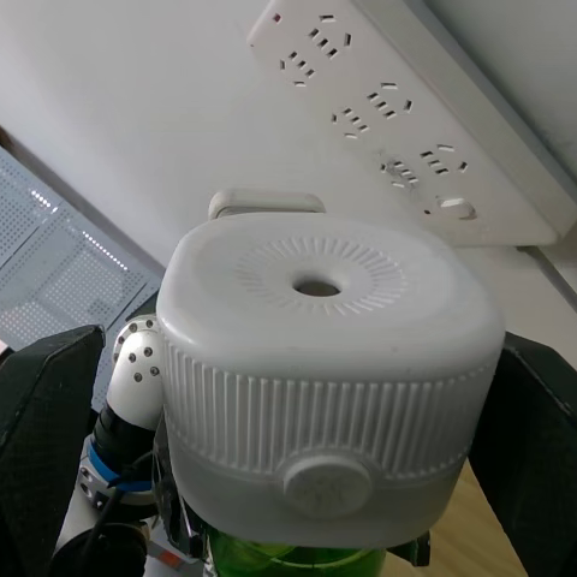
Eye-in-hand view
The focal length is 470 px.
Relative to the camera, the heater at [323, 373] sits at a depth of 2.6in.
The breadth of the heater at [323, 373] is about 2.0in.
